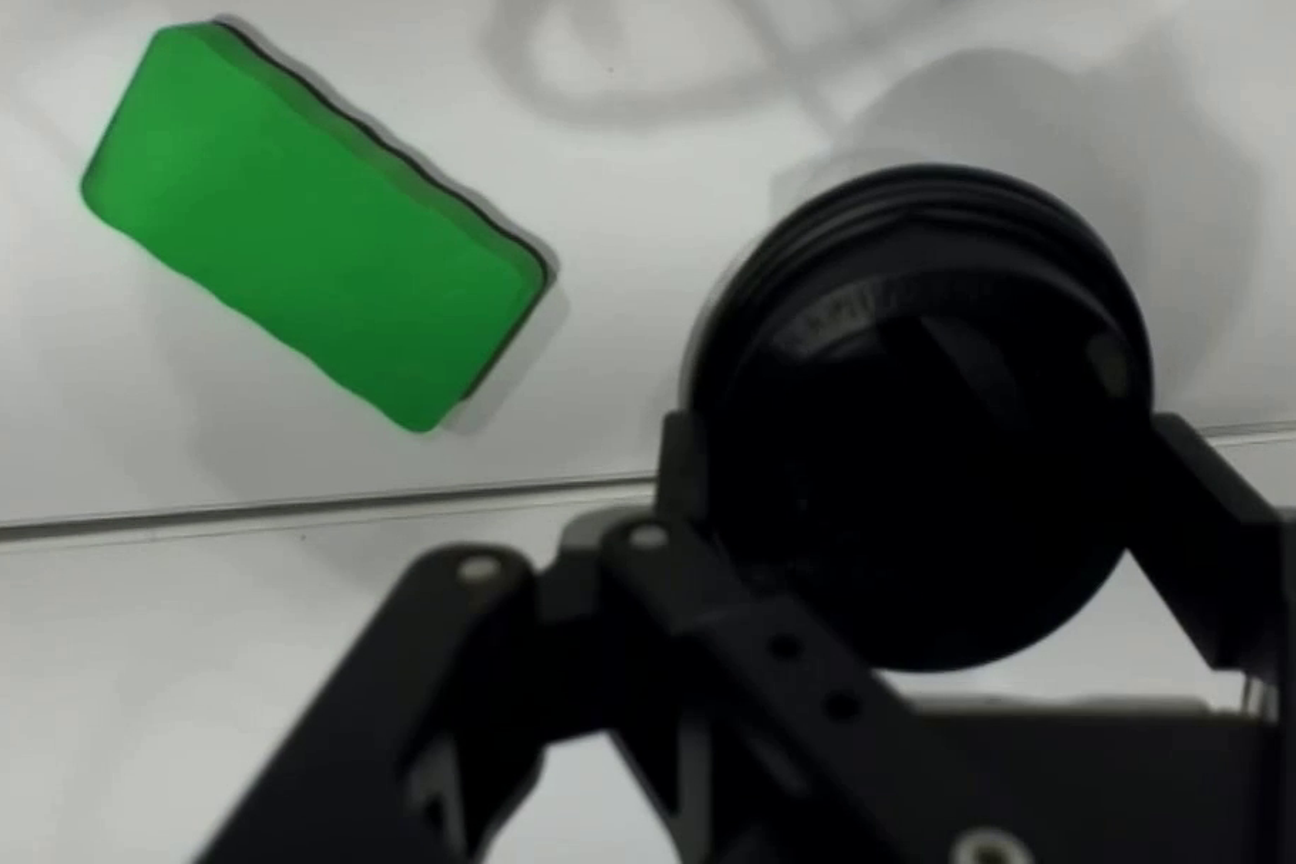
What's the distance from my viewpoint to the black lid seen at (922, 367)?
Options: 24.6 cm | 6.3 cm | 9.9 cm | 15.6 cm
15.6 cm
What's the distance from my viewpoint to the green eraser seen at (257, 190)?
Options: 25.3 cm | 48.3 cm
25.3 cm
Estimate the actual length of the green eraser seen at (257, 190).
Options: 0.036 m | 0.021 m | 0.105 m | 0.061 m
0.105 m
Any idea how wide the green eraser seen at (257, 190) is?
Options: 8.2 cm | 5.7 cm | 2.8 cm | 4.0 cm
5.7 cm
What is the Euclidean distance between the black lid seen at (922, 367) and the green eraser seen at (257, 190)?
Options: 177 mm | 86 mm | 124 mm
177 mm
